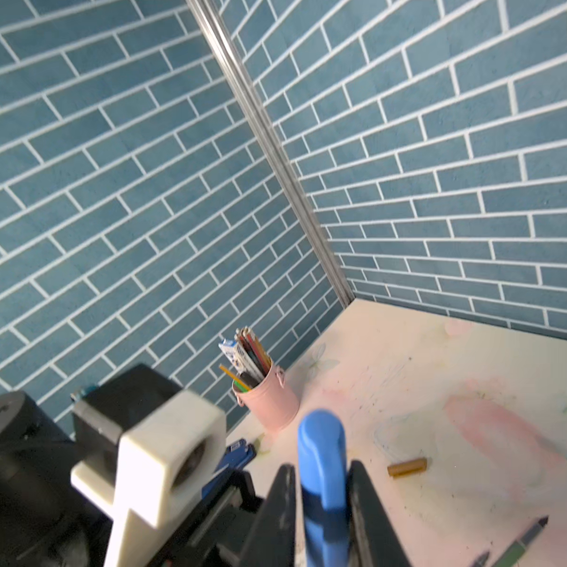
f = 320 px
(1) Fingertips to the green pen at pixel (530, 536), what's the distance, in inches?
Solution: Around 16.1 inches
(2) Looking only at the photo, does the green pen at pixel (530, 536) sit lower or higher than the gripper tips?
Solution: Lower
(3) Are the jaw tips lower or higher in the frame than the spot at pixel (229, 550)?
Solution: Higher
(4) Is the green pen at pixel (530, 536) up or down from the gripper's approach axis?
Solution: Down
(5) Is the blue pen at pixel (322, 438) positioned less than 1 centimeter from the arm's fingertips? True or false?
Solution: False
